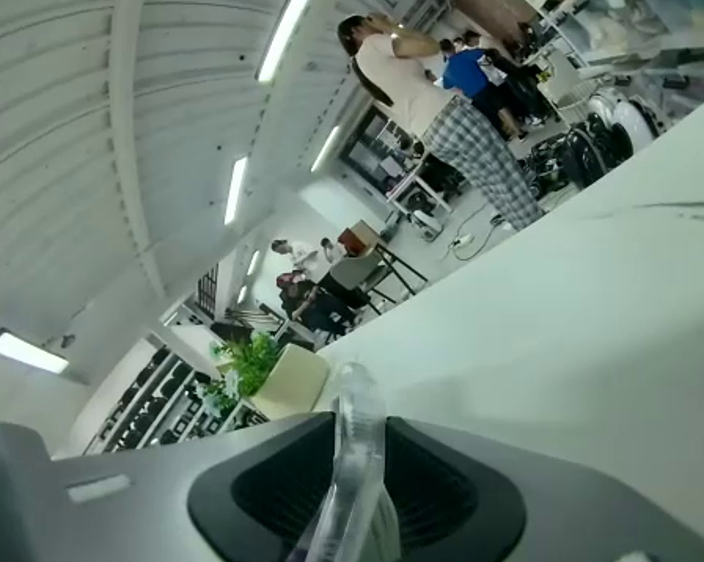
Please report the distance between the lens and the spot at pixel column 154, row 397.
A: 1.3 ft
B: 2.5 ft
C: 4.8 ft
D: 9.2 ft
D
How much distance separates the camera from the spot at pixel column 223, row 330?
A: 32.7 ft
B: 18.3 ft
B
What is the distance between the spot at pixel column 190, row 266 and the spot at pixel column 404, row 171, measured point to point?
A: 85.3 ft
B: 13.9 ft
C: 46.6 ft
D: 25.4 ft
B
Between the spot at pixel column 283, row 229 and the spot at pixel column 404, row 171, which is nearer the lens?
A: the spot at pixel column 404, row 171
B: the spot at pixel column 283, row 229
A
Work out how far the spot at pixel column 459, row 368 is from the camera's viewpoint.
A: 0.9 ft
B: 0.5 ft
B
